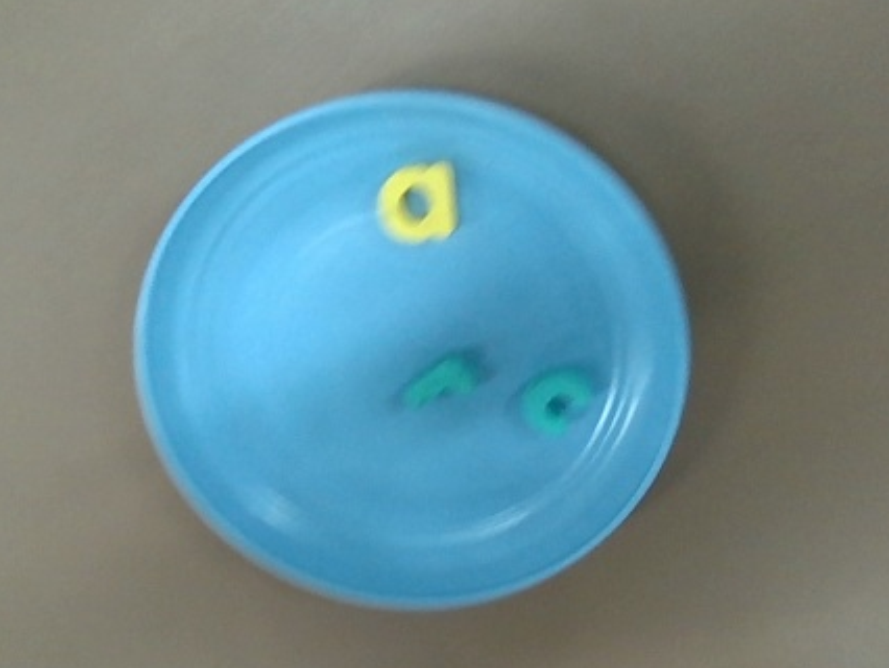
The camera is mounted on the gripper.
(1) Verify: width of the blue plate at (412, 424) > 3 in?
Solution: Yes
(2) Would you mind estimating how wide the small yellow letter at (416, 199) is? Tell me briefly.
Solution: Looks like 1.0 in.
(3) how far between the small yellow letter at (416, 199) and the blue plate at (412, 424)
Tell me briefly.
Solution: My estimate is 3.4 in.
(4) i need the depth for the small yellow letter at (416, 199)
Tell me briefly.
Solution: The camera is 10.9 in from the small yellow letter at (416, 199).
